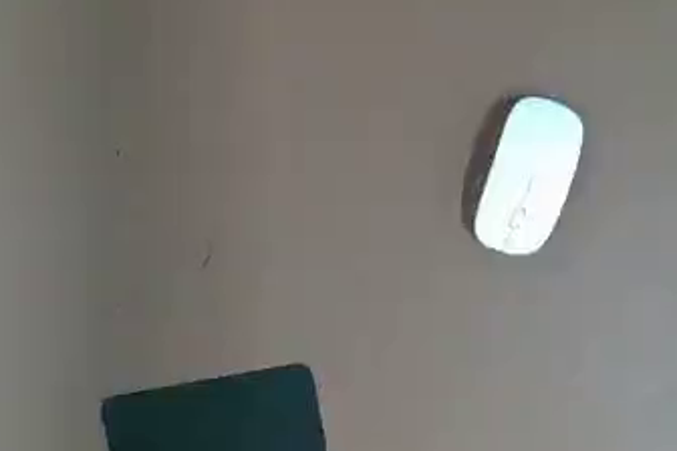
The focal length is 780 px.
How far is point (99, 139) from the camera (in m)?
0.569
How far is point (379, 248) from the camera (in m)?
0.581
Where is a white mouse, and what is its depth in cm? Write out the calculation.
Position in the image: (536, 154)
Opposite edges: (502, 252), (556, 101)
Span in pixels = √((556 − 502)² + (252 − 101)²) = 160 px
True span ≈ 11.3 cm
Depth = focal length × true span ÷ span in pixels = 780 × 11.3 ÷ 160 = 55.1 cm
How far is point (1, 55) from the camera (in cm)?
56.0
